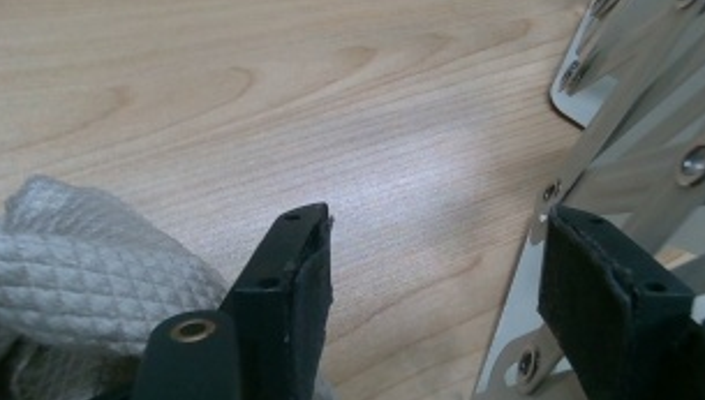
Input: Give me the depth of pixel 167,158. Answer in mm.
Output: Around 164 mm
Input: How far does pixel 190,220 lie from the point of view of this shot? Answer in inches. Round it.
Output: Around 6 in
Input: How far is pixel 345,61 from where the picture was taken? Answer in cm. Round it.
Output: Around 20 cm
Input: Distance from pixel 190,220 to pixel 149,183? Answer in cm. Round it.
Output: Around 2 cm
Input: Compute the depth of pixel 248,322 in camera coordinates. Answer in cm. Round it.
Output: Around 7 cm
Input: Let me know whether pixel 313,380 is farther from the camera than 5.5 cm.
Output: Yes
